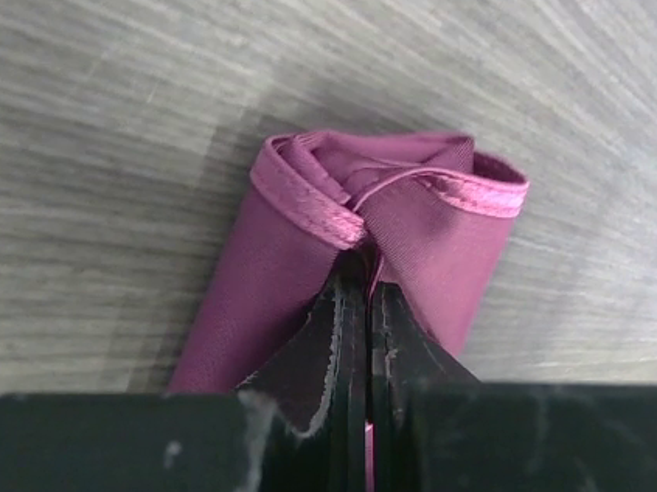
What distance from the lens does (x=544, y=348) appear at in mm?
264

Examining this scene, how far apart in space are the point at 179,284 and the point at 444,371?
2.48 inches

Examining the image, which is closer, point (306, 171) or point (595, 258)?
point (306, 171)

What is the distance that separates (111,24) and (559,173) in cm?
16.2

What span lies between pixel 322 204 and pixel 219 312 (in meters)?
0.031

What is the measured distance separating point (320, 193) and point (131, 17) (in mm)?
45

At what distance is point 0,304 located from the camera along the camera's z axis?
0.108 m

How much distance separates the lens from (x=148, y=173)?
0.377ft

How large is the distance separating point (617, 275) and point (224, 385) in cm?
22.3

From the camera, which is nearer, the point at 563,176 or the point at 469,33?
the point at 469,33

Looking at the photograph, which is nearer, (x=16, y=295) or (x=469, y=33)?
(x=16, y=295)

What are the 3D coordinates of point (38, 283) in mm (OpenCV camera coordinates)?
(-51, 6, 111)

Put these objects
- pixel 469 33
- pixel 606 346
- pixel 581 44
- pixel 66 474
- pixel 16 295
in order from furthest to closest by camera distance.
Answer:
1. pixel 606 346
2. pixel 581 44
3. pixel 469 33
4. pixel 16 295
5. pixel 66 474

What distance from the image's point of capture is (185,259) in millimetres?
128

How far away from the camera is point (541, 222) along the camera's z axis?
217 millimetres

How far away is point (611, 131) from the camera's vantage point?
0.224m

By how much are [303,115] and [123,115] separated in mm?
39

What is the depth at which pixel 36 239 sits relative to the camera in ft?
0.352

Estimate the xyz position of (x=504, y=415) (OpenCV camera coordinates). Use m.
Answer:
(0.010, 0.009, 0.033)

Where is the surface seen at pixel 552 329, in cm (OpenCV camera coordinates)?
(9.8, 3.7, 26.0)

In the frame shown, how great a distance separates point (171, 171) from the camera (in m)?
0.118

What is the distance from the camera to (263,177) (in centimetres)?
12.3

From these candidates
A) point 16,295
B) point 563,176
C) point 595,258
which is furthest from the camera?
point 595,258
